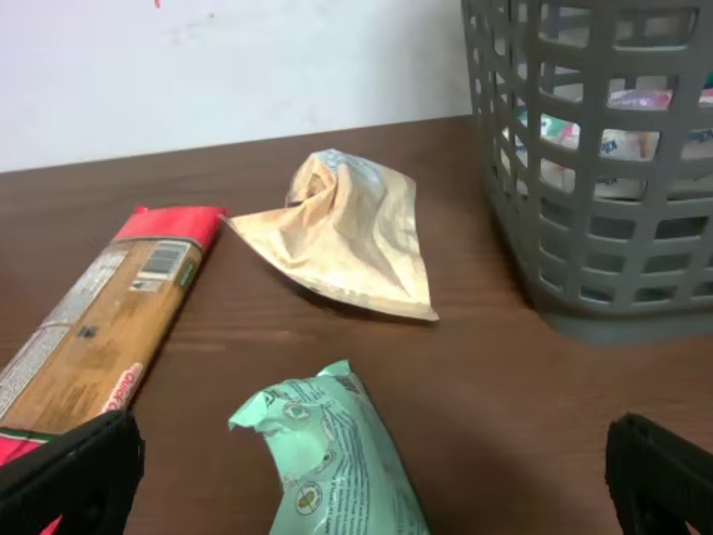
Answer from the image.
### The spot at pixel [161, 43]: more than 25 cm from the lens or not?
yes

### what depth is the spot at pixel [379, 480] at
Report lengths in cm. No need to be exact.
21 cm

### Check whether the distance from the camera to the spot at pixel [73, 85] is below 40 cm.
no

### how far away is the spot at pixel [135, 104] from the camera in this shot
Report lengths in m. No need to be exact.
0.59 m

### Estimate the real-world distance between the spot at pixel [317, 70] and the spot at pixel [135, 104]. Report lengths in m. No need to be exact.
0.23 m

